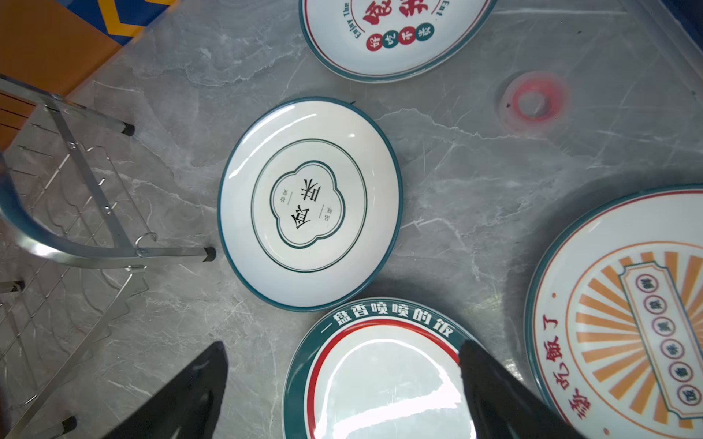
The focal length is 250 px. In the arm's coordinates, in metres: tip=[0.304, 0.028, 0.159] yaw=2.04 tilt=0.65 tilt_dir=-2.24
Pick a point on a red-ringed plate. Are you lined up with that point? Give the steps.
Red-ringed plate: at (380, 379)
Where the gripper would land if it went straight down: (388, 286)
Error right in the image ~ -0.010 m
Error up in the image ~ -0.080 m
Image right, in the arm's axes = (cos(yaw), sin(yaw)) = (cos(2.04), sin(2.04)) = (-0.452, 0.892)
Image up, in the arm's axes = (-sin(yaw), cos(yaw)) = (-0.892, -0.452)
Move = error right * image right + error up * image up = -0.010 * (-0.452, 0.892) + (-0.080) * (-0.892, -0.452) = (0.076, 0.027) m
Target = tip + move = (0.304, 0.028) + (0.076, 0.027) = (0.380, 0.055) m
Distance to move = sqrt(0.076**2 + 0.027**2) = 0.081 m
Lined up (within 0.02 m)? 0.081 >= 0.02, so no
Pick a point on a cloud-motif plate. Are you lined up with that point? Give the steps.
Cloud-motif plate: at (309, 201)
Where the gripper would land if it went straight down: (388, 286)
Error right in the image ~ -0.080 m
Error up in the image ~ 0.081 m
Image right, in the arm's axes = (cos(yaw), sin(yaw)) = (cos(2.04), sin(2.04)) = (-0.452, 0.892)
Image up, in the arm's axes = (-sin(yaw), cos(yaw)) = (-0.892, -0.452)
Move = error right * image right + error up * image up = -0.080 * (-0.452, 0.892) + 0.081 * (-0.892, -0.452) = (-0.036, -0.108) m
Target = tip + move = (0.304, 0.028) + (-0.036, -0.108) = (0.268, -0.080) m
Distance to move = sqrt((-0.036)**2 + (-0.108)**2) = 0.114 m
Lined up (within 0.02 m)? 0.114 >= 0.02, so no
